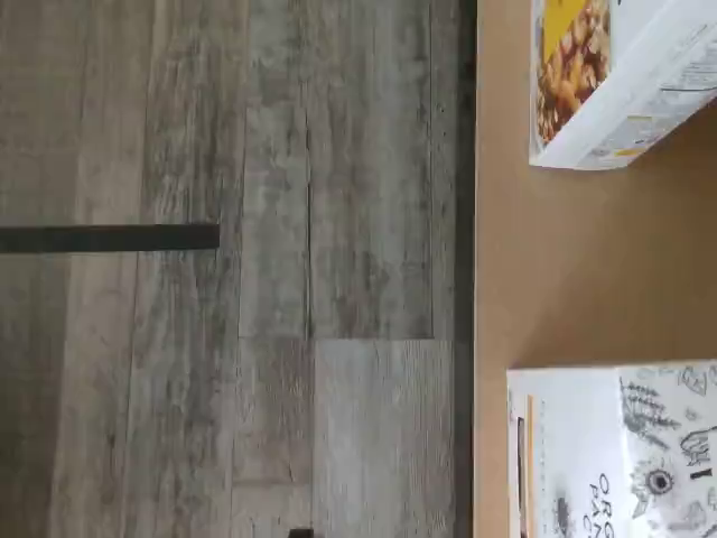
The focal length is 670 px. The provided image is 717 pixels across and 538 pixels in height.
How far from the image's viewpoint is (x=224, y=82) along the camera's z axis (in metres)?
0.496

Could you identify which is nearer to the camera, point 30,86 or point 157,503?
point 157,503

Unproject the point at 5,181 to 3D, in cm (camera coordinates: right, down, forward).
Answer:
(-25.8, -7.1, 48.3)

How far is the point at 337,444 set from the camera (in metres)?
0.457

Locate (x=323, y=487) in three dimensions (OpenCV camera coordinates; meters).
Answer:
(-0.030, 0.137, 0.453)

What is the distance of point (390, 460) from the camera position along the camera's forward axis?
0.455 m

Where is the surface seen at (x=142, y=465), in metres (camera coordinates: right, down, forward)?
(-0.151, 0.124, 0.457)

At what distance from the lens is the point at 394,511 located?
0.450 metres

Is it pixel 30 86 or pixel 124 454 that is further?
pixel 30 86

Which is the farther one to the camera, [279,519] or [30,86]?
[30,86]

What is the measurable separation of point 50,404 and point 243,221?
0.180 m

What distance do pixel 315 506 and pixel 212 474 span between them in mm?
72

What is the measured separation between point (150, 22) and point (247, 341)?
247 millimetres

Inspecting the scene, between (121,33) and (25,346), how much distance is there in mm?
237

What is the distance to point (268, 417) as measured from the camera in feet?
1.510

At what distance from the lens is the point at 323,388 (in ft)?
1.515

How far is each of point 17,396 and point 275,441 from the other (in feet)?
0.587

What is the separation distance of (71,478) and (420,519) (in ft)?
0.772

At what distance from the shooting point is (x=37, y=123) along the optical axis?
491 millimetres

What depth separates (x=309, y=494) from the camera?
452 mm

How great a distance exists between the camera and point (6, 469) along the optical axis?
458 millimetres
